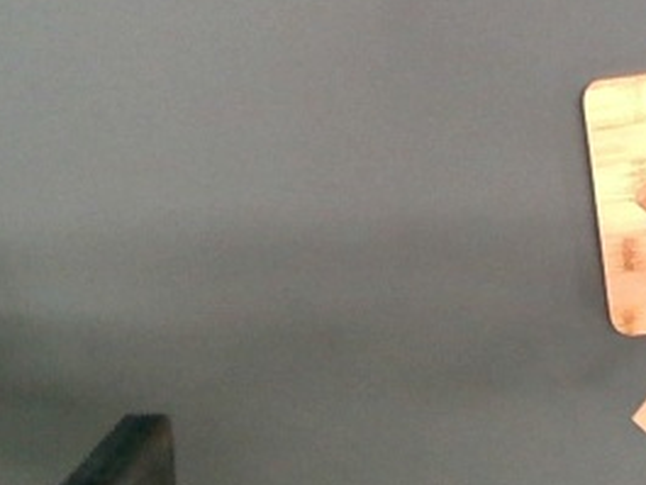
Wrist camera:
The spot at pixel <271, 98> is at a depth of 596 millimetres.
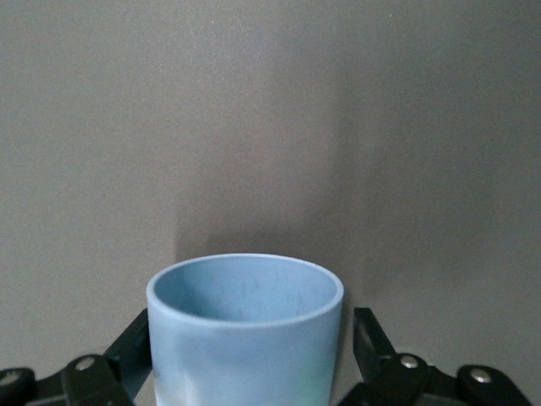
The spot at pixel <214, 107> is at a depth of 176 millimetres.
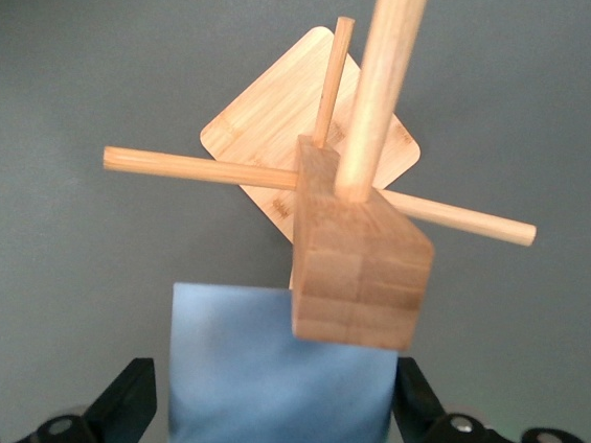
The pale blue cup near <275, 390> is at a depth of 121 millimetres.
